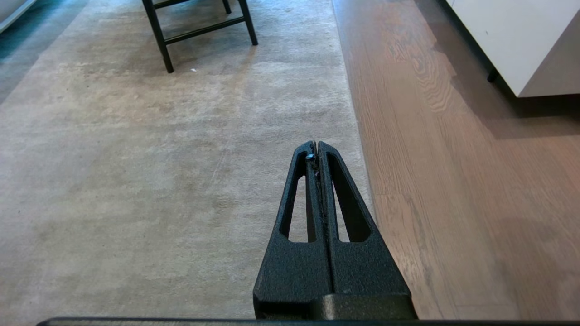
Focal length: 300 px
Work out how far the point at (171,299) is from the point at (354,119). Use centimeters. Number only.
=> 78.9
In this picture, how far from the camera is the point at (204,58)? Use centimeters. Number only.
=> 130.7
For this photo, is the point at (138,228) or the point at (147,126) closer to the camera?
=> point at (138,228)
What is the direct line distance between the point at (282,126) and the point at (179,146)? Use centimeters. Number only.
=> 36.6
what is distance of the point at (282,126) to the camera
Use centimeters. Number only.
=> 102.7
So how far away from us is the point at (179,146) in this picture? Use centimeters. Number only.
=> 100.1
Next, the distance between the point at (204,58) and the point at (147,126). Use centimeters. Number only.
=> 44.1
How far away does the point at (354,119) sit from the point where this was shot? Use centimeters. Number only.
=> 102.7
